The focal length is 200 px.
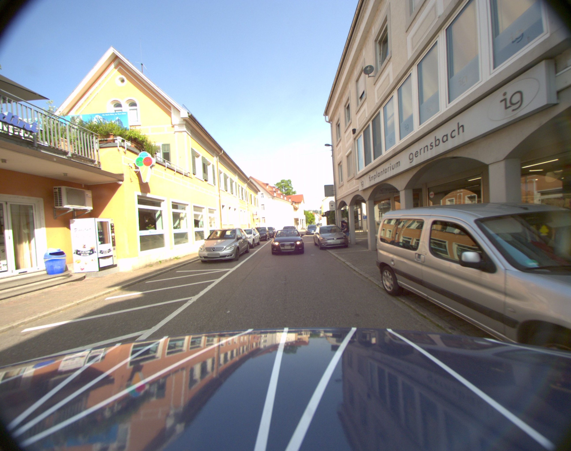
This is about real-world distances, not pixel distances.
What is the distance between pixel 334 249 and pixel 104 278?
436 inches

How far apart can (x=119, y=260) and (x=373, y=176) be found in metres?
10.9

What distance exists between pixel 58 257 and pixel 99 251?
3.18 feet

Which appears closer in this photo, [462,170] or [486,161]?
[486,161]

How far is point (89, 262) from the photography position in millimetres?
6758

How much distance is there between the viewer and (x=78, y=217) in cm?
721

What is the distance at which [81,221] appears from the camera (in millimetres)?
7311

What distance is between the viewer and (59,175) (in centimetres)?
591

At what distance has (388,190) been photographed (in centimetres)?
1134

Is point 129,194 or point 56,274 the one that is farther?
point 129,194

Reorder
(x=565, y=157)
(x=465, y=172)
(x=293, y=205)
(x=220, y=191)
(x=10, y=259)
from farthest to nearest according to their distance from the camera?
(x=293, y=205) → (x=220, y=191) → (x=465, y=172) → (x=10, y=259) → (x=565, y=157)

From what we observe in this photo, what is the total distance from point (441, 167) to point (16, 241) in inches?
490

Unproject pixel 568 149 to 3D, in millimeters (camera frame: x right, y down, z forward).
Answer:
(7081, -1968, 5047)

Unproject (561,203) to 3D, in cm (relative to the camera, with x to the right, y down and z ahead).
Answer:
(1336, -119, 973)

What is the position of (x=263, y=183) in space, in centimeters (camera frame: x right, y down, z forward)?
(-615, -1175, 5380)

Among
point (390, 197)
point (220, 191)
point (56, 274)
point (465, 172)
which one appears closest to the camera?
point (56, 274)

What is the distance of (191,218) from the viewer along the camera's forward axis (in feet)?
41.6

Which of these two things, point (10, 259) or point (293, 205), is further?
point (293, 205)

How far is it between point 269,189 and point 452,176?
154 ft

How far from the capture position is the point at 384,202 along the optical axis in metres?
15.0

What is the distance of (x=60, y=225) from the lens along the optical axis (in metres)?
6.66

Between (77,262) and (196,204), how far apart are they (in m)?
7.28

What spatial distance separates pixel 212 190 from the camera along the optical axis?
16229 mm
